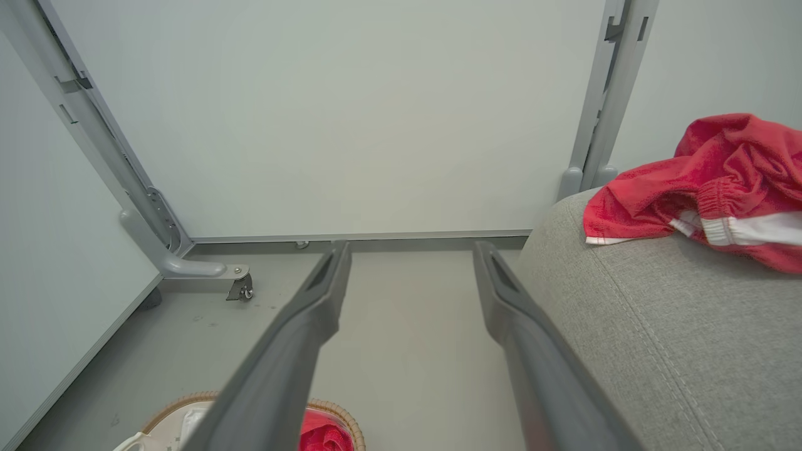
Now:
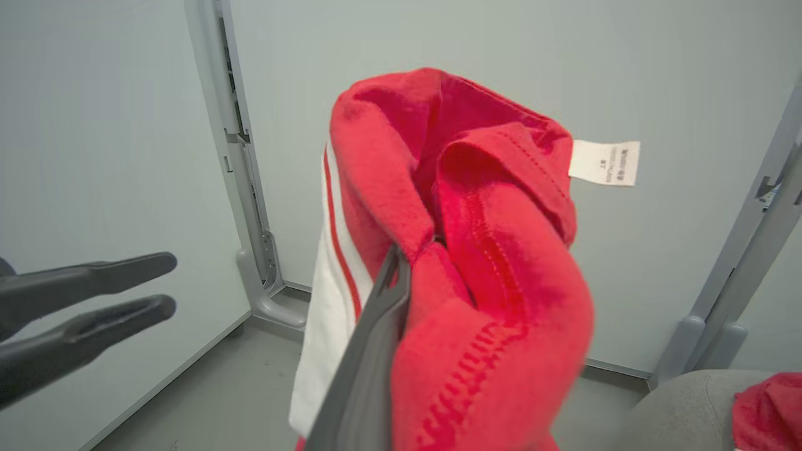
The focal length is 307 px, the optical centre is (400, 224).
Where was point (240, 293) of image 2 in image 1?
[140, 258]
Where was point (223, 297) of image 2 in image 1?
[120, 266]
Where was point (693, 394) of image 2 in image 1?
[559, 213]
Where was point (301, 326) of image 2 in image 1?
[219, 273]
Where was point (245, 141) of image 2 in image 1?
[86, 87]
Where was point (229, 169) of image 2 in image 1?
[72, 120]
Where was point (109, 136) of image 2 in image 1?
out of view
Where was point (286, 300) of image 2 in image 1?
[202, 258]
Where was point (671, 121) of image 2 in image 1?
out of view
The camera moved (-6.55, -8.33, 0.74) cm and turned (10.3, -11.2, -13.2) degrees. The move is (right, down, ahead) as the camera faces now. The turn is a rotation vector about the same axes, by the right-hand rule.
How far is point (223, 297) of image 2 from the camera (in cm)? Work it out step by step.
In image 1: (120, 266)
Lens distortion: too large to triangulate
Estimated depth ≈ 68.6 cm
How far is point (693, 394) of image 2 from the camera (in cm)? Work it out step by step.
In image 1: (559, 213)
Lens distortion: too large to triangulate
Estimated depth ≈ 31.5 cm
